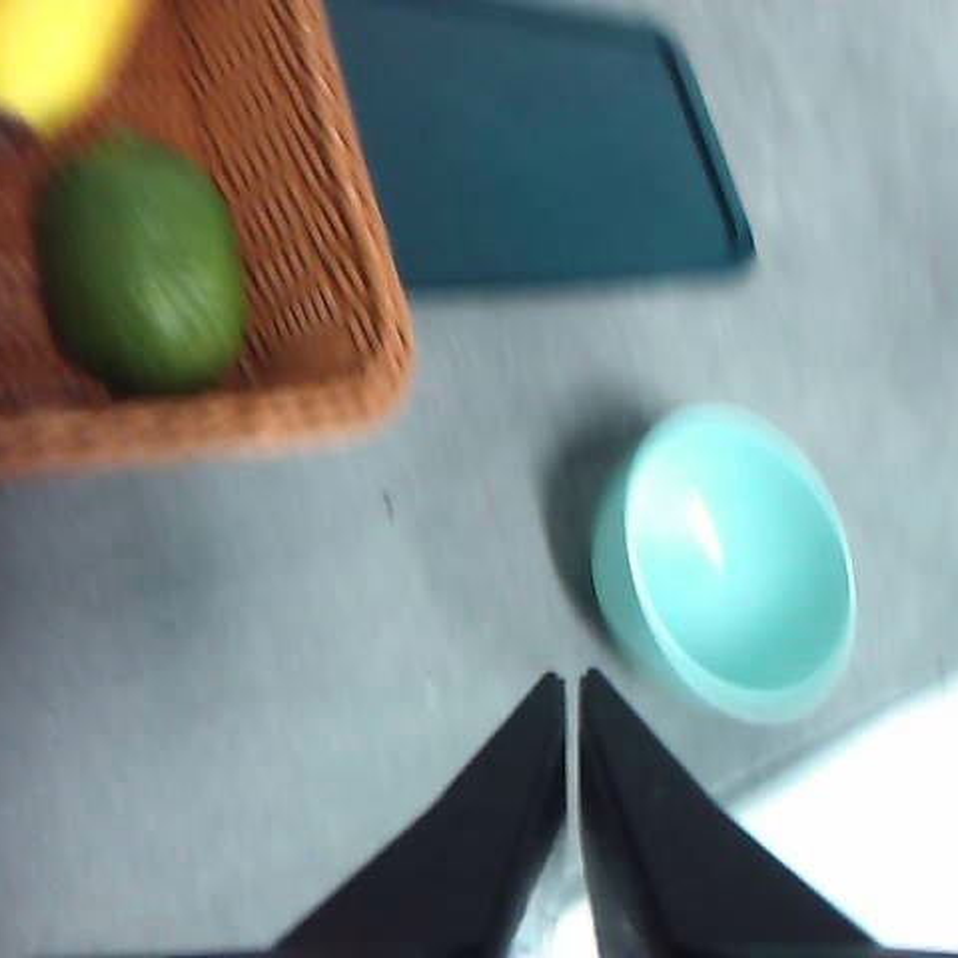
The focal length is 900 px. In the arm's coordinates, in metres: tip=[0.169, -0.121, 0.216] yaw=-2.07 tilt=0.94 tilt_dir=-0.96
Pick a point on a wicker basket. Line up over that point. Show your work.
Wicker basket: at (310, 222)
Where the gripper would land: (238, 822)
Gap right in the picture ≈ -0.018 m (measured in the arm's xy plane; from this camera angle, the point appears right of the landing spot)
Gap up in the picture ≈ 0.184 m
Picture right, in the arm's axes = (cos(yaw), sin(yaw)) = (cos(-2.07), sin(-2.07)) = (-0.479, -0.878)
Picture up, in the arm's axes = (-sin(yaw), cos(yaw)) = (0.878, -0.479)
Move = gap right × picture right + gap up × picture up = -0.018 × (-0.479, -0.878) + 0.184 × (0.878, -0.479) = (0.170, -0.072) m
Goal = tip + move = (0.169, -0.121) + (0.170, -0.072) = (0.339, -0.193) m
Distance to move = √(0.170² + (-0.072)²) = 0.185 m
Lined up to begin with (within 0.02 m)? 0.185 ≥ 0.02, so no
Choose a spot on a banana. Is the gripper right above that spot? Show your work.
Banana: at (44, 52)
Where the gripper would land: (238, 822)
Gap right in the picture ≈ -0.103 m
Gap up in the picture ≈ 0.207 m
Picture right, in the arm's axes = (cos(yaw), sin(yaw)) = (cos(-2.07), sin(-2.07)) = (-0.479, -0.878)
Picture up, in the arm's axes = (-sin(yaw), cos(yaw)) = (0.878, -0.479)
Move = gap right × picture right + gap up × picture up = -0.103 × (-0.479, -0.878) + 0.207 × (0.878, -0.479) = (0.231, -0.009) m
Goal = tip + move = (0.169, -0.121) + (0.231, -0.009) = (0.400, -0.130) m
Distance to move = √(0.231² + (-0.009)²) = 0.231 m
Lined up (within 0.02 m)? 0.231 ≥ 0.02, so no
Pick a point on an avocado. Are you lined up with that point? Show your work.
Avocado: at (140, 260)
Where the gripper would land: (238, 822)
Gap right in the picture ≈ -0.064 m
Gap up in the picture ≈ 0.143 m
Picture right, in the arm's axes = (cos(yaw), sin(yaw)) = (cos(-2.07), sin(-2.07)) = (-0.479, -0.878)
Picture up, in the arm's axes = (-sin(yaw), cos(yaw)) = (0.878, -0.479)
Move = gap right × picture right + gap up × picture up = -0.064 × (-0.479, -0.878) + 0.143 × (0.878, -0.479) = (0.156, -0.012) m
Goal = tip + move = (0.169, -0.121) + (0.156, -0.012) = (0.325, -0.133) m
Distance to move = √(0.156² + (-0.012)²) = 0.156 m
Lined up (within 0.02 m)? 0.156 ≥ 0.02, so no
